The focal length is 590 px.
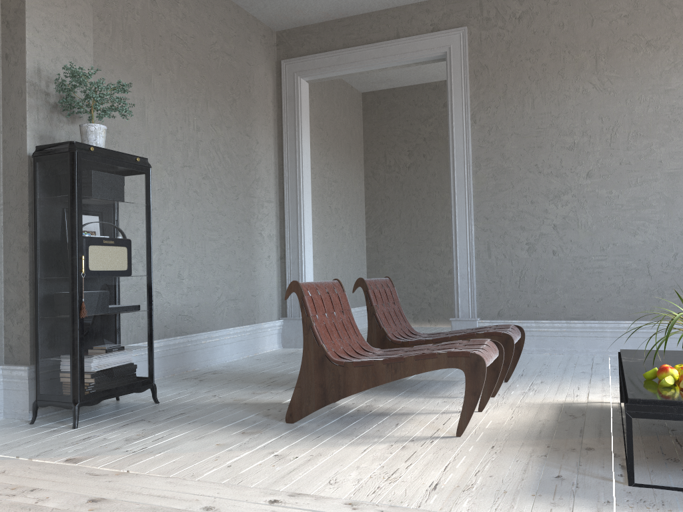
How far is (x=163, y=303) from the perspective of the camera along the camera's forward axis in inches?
177

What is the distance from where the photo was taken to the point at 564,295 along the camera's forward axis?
5.07 metres

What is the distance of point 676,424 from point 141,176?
123 inches

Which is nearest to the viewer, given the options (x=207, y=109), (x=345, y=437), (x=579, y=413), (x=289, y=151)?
(x=345, y=437)

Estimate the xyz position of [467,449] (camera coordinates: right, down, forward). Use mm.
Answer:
(418, 803, 2447)

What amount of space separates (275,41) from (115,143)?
268 centimetres

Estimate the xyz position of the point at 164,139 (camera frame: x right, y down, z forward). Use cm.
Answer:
(-156, -90, 456)

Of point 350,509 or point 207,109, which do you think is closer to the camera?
point 350,509

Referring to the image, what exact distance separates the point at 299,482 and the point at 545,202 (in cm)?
375

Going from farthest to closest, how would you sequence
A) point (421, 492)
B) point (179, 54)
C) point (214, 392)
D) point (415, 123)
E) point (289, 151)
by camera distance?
point (415, 123) → point (289, 151) → point (179, 54) → point (214, 392) → point (421, 492)

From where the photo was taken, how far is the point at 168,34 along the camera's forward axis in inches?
183

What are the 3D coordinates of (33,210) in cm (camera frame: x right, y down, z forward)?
(-176, -24, 312)

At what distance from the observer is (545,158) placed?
5.15 m

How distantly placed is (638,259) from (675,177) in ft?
2.35

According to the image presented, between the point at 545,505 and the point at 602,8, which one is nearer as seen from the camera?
the point at 545,505

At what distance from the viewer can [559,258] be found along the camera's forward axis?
5090 millimetres

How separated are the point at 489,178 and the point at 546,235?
2.36 ft

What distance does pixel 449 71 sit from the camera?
546 centimetres

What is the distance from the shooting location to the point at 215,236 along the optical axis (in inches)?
201

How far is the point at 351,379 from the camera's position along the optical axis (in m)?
2.83

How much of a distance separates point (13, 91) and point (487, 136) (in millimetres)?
3691

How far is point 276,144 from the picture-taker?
6.13 meters
